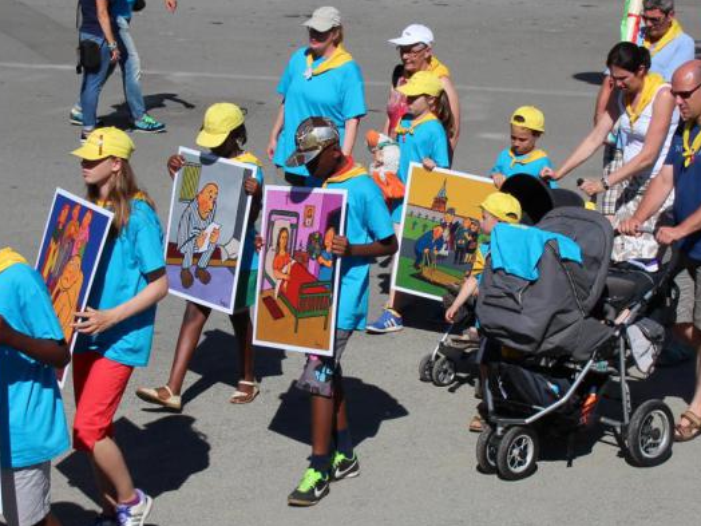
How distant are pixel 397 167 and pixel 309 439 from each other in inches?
91.8

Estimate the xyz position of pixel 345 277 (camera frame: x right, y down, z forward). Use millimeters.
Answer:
(-23, 69, 7557)

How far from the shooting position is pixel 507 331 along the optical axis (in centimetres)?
749

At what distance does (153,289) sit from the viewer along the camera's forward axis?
666 cm

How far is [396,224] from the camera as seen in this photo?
9830 mm

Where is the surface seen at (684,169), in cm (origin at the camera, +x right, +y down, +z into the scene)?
(171, -48, 836)

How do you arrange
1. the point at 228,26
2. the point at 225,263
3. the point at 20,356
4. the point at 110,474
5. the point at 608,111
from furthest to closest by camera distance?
1. the point at 228,26
2. the point at 608,111
3. the point at 225,263
4. the point at 110,474
5. the point at 20,356

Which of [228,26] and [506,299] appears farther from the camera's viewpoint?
[228,26]

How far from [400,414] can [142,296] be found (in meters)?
2.48

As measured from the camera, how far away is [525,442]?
7805mm

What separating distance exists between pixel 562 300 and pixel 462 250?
7.20 feet

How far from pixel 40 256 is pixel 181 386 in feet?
5.82

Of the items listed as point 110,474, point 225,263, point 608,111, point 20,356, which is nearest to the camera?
point 20,356

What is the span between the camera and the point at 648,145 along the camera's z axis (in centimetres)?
954

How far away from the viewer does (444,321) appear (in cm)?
1017

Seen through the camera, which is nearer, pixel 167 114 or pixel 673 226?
pixel 673 226

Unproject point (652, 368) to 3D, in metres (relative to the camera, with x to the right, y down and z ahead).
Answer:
(1.50, 0.53, 8.11)

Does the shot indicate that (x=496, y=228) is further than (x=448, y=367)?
No

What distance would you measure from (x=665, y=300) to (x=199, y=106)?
823cm

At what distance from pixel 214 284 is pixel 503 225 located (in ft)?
5.12

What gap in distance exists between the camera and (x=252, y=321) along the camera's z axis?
28.6 ft

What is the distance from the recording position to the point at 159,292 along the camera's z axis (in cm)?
670

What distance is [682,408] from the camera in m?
8.91
